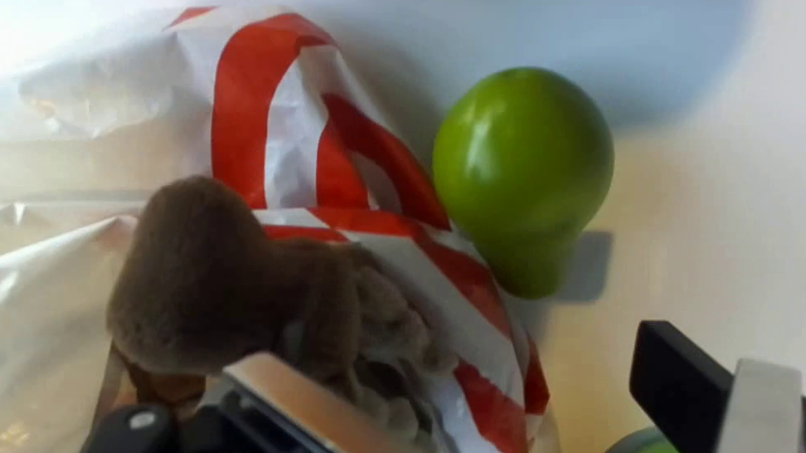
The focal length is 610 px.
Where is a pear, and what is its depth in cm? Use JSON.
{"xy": [526, 163], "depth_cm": 21.1}
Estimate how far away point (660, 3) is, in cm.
24.0
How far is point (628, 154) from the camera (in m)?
0.260
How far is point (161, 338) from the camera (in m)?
0.144
